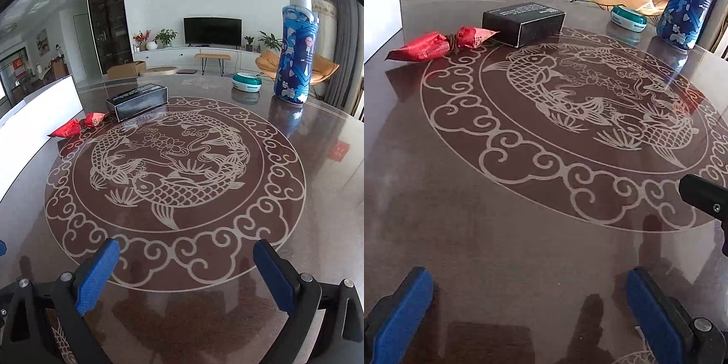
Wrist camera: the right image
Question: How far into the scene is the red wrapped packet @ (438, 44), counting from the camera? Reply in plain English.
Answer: The red wrapped packet @ (438, 44) appears at a camera distance of 22.3 centimeters.

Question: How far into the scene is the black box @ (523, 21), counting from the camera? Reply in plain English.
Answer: The black box @ (523, 21) appears at a camera distance of 24.8 centimeters.

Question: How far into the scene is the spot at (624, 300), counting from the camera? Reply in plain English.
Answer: The spot at (624, 300) appears at a camera distance of 13.0 centimeters.

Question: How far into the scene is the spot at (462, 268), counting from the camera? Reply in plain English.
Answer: The spot at (462, 268) appears at a camera distance of 12.3 centimeters.

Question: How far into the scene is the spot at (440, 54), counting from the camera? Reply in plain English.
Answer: The spot at (440, 54) appears at a camera distance of 23.1 centimeters.

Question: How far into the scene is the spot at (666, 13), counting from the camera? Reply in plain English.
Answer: The spot at (666, 13) appears at a camera distance of 39.9 centimeters.

